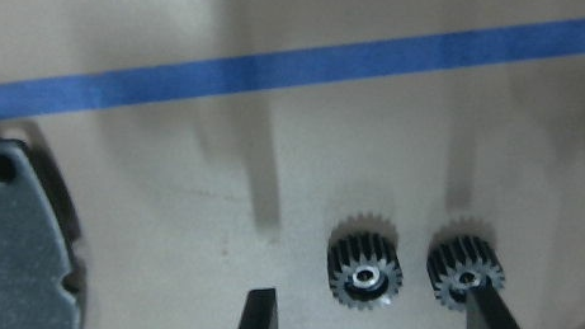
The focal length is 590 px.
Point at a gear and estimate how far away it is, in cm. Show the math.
Position in the image: (363, 262)
Endpoints: (359, 233), (369, 307)
Size in the image = √((369 − 359)² + (307 − 233)²) = 75 px
Real size ≈ 2.2 cm
Distance from the camera = focal length × real size / size in the image = 590 × 2.2 / 75 = 17.3 cm
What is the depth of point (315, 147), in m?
0.16
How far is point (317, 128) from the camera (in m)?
0.16
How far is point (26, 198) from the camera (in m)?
0.15
